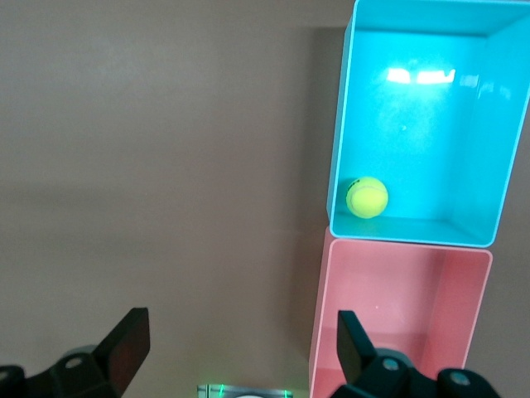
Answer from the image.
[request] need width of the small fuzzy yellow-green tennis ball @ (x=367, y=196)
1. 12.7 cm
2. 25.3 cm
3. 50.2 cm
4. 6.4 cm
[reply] 4
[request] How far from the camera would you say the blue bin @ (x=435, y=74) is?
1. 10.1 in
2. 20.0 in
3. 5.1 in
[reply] 2
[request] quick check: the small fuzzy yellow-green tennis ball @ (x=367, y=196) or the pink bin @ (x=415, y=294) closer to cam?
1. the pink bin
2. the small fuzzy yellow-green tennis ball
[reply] 2
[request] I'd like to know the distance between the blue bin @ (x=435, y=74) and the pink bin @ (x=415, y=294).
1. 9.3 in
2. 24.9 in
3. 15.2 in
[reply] 3
